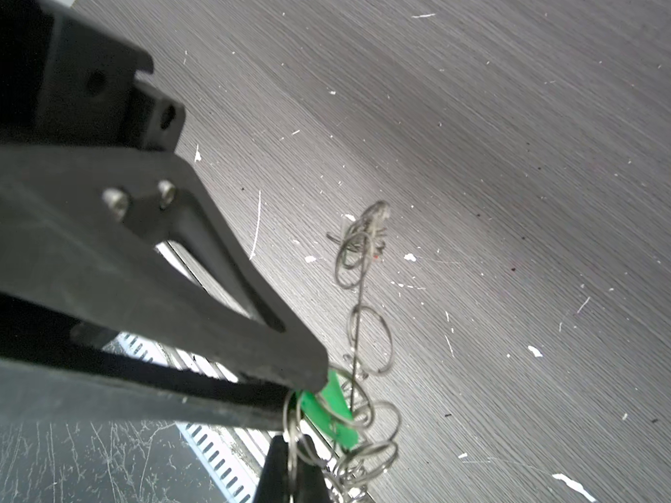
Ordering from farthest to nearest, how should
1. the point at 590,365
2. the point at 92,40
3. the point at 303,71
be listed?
the point at 303,71
the point at 590,365
the point at 92,40

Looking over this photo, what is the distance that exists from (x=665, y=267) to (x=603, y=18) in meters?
0.220

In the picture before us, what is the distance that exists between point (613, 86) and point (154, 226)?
16.45 inches

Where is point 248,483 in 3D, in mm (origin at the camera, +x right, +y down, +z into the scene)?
(-99, 243, 352)

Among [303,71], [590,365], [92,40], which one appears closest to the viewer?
[92,40]

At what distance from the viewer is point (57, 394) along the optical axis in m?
0.067

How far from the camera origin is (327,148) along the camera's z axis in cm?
37.7

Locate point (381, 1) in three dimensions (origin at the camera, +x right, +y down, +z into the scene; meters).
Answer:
(0.048, -0.259, 0.383)

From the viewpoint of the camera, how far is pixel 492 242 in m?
0.346

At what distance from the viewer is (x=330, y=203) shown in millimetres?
371

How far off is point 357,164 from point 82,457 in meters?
0.487

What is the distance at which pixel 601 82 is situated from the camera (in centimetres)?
34.7

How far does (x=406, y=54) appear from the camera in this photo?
0.375 meters

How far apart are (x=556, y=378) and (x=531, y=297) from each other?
2.77 inches

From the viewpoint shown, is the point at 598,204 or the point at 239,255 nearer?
the point at 239,255

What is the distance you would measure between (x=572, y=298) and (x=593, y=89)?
0.183 m

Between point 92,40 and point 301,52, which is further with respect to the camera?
point 301,52

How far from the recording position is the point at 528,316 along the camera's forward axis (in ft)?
1.101

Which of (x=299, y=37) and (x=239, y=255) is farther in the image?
(x=299, y=37)

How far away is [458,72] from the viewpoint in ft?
1.197

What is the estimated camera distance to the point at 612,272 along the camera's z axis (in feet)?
1.083

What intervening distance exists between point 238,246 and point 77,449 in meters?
0.478

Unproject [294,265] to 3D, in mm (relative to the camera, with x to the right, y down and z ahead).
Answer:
(-49, 16, 371)
